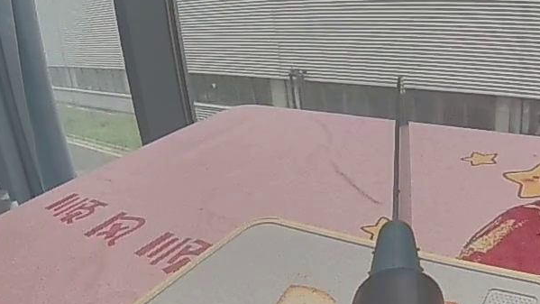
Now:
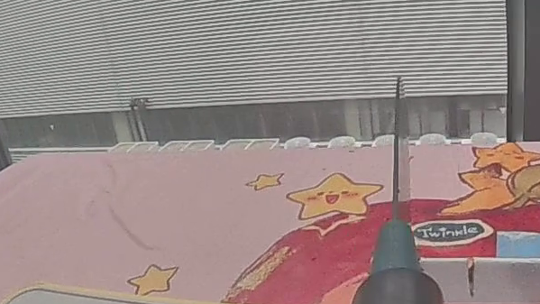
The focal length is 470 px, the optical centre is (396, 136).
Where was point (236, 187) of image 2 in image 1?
[453, 159]
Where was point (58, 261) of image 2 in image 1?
[287, 201]
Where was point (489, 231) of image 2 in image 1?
out of view
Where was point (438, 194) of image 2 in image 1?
out of view
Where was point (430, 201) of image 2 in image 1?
out of view
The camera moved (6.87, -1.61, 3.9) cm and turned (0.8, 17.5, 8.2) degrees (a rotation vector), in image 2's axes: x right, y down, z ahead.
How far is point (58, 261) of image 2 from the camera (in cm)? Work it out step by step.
In image 1: (287, 201)
Lens distortion: too large to triangulate
Estimated depth ≈ 33.2 cm
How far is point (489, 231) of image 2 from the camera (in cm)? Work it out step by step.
In image 1: out of view, so can't triangulate
Estimated depth ≈ 34.4 cm
